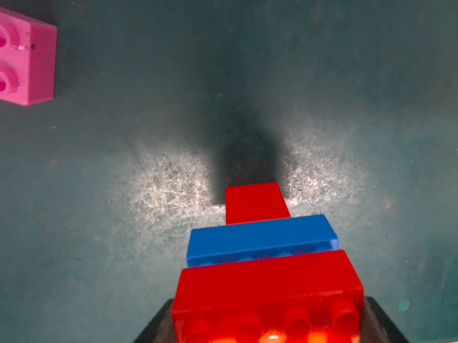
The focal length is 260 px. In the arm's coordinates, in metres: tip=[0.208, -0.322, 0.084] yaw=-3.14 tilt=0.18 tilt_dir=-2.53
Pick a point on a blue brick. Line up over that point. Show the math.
Blue brick: at (305, 234)
Where the gripper would land: (267, 320)
Gap right in the image ≈ 0.017 m
Gap up in the image ≈ 0.024 m
Image right, in the arm's axes = (cos(yaw), sin(yaw)) = (cos(-3.14), sin(-3.14)) = (-1.000, -0.002)
Image up, in the arm's axes = (-sin(yaw), cos(yaw)) = (0.002, -1.000)
Move = gap right · image right + gap up · image up = 0.017 · (-1.000, -0.002) + 0.024 · (0.002, -1.000) = (-0.017, -0.024) m
Target = tip + move = (0.208, -0.322) + (-0.017, -0.024) = (0.191, -0.346) m
Length of the move = √((-0.017)² + (-0.024)²) = 0.029 m
Lined up before the move (within 0.02 m)? 0.029 ≥ 0.02, so no
